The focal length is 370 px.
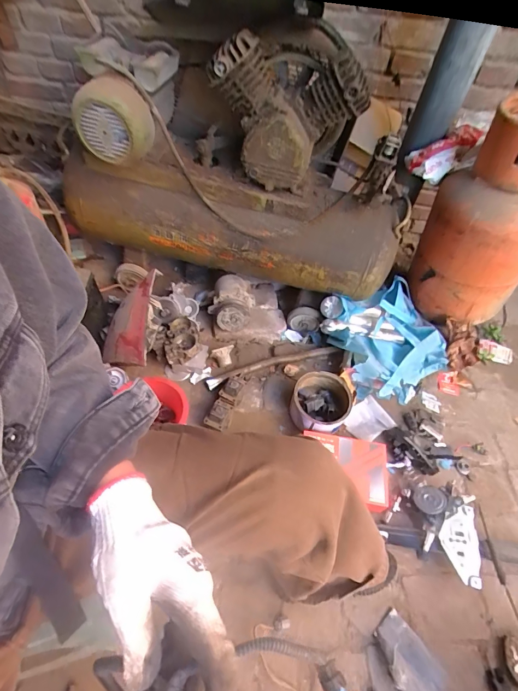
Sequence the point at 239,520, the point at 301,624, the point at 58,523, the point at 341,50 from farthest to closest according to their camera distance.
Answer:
the point at 301,624 > the point at 341,50 > the point at 239,520 > the point at 58,523

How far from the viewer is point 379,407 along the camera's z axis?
1044 mm

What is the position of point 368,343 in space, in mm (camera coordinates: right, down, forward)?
(324, -6, 1102)

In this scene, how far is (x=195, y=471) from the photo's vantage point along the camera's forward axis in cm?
43.5

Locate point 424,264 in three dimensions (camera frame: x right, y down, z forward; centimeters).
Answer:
(50.8, -24.9, 114.5)

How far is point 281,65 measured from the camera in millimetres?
798

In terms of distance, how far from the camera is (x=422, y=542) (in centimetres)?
83.2

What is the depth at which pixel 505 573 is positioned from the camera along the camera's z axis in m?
0.813

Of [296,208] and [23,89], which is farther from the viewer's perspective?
[23,89]

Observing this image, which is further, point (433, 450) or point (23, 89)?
point (23, 89)

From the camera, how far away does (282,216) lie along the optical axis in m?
0.954

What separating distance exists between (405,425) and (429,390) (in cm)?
15.7

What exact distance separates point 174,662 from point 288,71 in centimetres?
101.3

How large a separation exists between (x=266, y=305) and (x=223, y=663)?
1.038 metres

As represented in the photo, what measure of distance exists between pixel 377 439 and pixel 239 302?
1.761 ft

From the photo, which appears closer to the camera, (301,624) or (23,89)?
(301,624)

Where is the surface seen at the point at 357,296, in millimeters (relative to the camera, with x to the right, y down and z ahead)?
(284, -141, 1074)

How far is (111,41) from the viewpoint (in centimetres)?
79.1

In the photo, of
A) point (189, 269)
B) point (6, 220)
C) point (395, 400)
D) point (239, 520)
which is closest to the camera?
point (6, 220)

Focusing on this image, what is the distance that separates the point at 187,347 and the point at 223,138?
1.735ft

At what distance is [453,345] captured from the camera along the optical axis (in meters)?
1.141

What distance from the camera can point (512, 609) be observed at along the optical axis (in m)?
0.757

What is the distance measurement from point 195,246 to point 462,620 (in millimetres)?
1052
